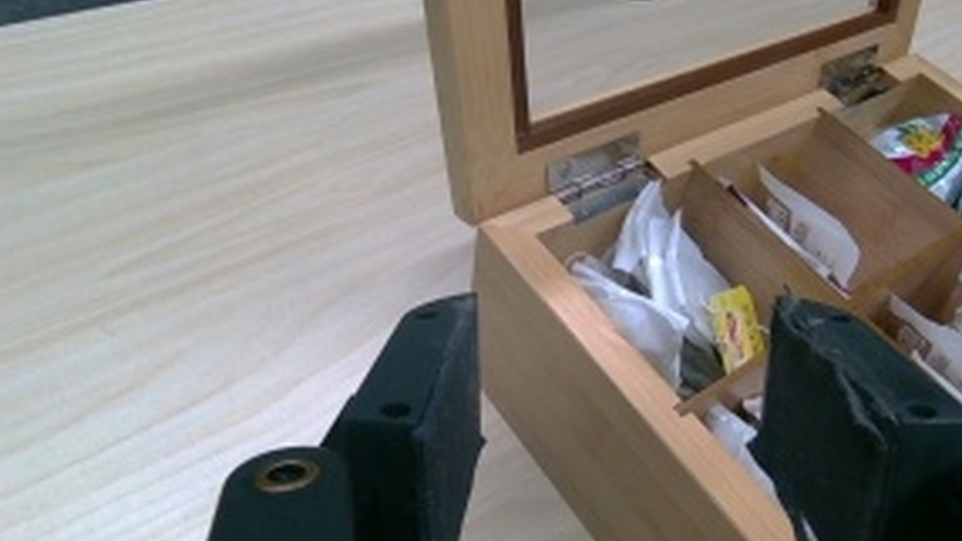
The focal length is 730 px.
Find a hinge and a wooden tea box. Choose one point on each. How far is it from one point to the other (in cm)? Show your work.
Hinge: at (597, 176), depth ~ 23.5 cm
Wooden tea box: at (660, 42), depth ~ 24.2 cm
Difference in the image plane ~ 5.1 cm
Depth difference = 24.2 - 23.5 = 0.7 cm
Straight-line distance = sqrt(difference in the image plane**2 + depth difference**2) = sqrt(5.1**2 + 0.7**2) = 5.1 cm
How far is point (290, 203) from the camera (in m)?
0.31
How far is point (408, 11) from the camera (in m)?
0.41
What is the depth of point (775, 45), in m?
0.27
